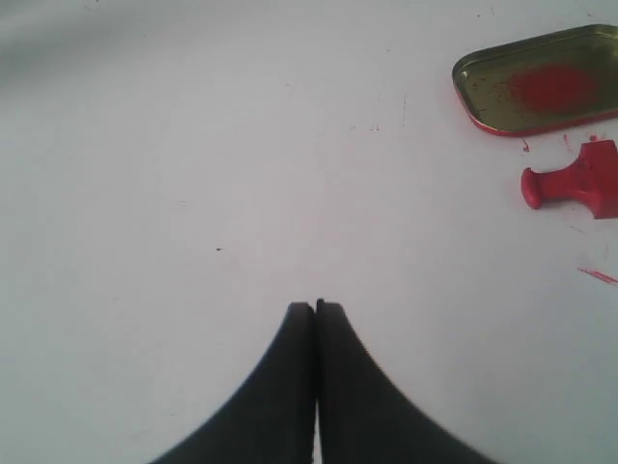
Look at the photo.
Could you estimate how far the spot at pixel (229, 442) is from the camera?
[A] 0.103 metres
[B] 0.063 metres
B

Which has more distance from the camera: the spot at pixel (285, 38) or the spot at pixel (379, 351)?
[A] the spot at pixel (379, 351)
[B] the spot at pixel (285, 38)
B

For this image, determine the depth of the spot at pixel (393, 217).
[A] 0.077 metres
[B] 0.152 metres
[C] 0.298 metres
C

